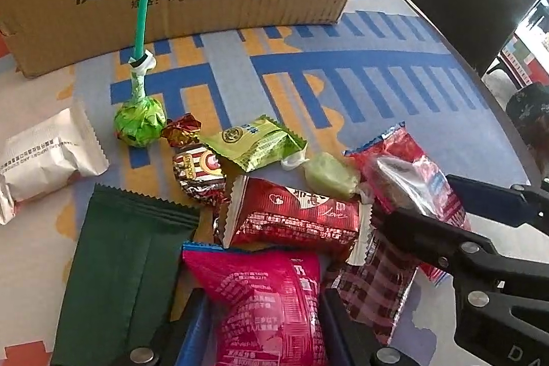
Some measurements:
Question: If you faced the camera, which of your ears, left or right, would be nearer to the dark green packet at (x=120, y=269)?
(A) right
(B) left
Answer: A

Question: If this photo were printed on thin paper, held up to a light and viewed from the back, on which side would the checked packet at (x=376, y=290) be: left or right?
(A) left
(B) right
Answer: A

Question: If the checked packet at (x=376, y=290) were nudged slightly to the right from the camera's view, would the checked packet at (x=376, y=290) and the dark green packet at (x=120, y=269) end up closer together or further apart?
(A) closer together
(B) further apart
Answer: B

Question: To narrow the gap between the light green packet at (x=258, y=141) and the lollipop by nudging only the lollipop, which side of the lollipop do you touch, right or left, in the camera's view?
(A) right
(B) left
Answer: B

Question: If the arm must approach the red packet at (x=294, y=218) from the side without crossing over the white packet at (x=39, y=157) in the image, should it come from the right or left?
(A) left
(B) right
Answer: B

Question: If the lollipop slid into the red packet at (x=294, y=218), which way would the red packet at (x=294, y=218) get knocked from the camera's view, left or right?
(A) left
(B) right
Answer: B

